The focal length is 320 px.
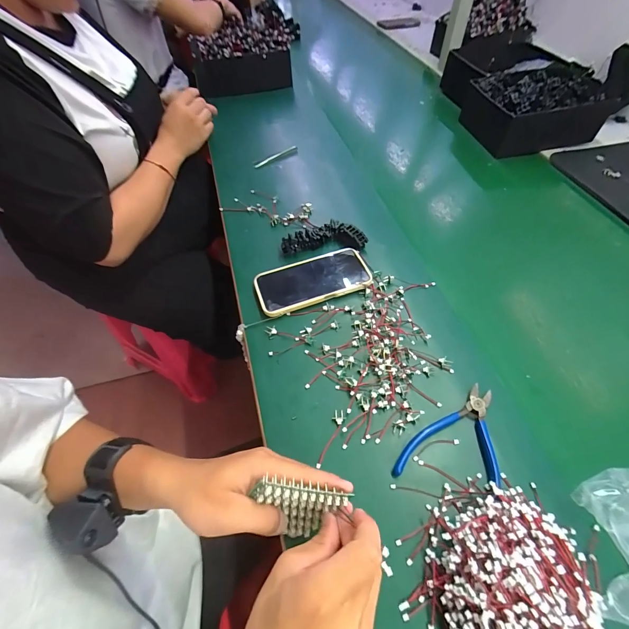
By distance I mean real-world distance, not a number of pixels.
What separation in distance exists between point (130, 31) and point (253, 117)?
2.081ft

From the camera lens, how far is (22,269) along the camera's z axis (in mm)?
1769

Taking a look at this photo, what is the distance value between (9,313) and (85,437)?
2045 millimetres

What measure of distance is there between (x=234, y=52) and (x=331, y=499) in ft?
3.431

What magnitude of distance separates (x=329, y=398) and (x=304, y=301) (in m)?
0.145

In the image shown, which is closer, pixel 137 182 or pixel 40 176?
pixel 40 176

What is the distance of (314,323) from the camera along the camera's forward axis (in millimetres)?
457

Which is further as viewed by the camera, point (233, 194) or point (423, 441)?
point (233, 194)

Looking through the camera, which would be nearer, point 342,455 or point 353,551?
point 353,551

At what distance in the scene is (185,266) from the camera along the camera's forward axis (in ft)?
2.026

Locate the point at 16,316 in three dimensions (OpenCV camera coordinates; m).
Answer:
(-1.665, 0.013, 1.795)

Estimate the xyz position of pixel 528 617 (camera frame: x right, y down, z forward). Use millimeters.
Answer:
(155, 220, 234)

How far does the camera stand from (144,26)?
101.2cm

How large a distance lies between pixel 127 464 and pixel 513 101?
0.924 meters

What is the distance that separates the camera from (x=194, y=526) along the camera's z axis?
248mm

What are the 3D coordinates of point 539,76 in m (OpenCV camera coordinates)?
(0.535, -0.566, 0.766)

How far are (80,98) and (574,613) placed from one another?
0.832 meters

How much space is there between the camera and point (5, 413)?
0.261m

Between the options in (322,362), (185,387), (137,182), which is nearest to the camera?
(322,362)

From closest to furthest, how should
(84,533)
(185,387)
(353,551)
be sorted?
(353,551), (84,533), (185,387)

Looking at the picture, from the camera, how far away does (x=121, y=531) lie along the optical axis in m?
0.382

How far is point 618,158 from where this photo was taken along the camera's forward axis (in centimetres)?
70.5

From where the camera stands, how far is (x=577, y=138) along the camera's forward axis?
0.729 m
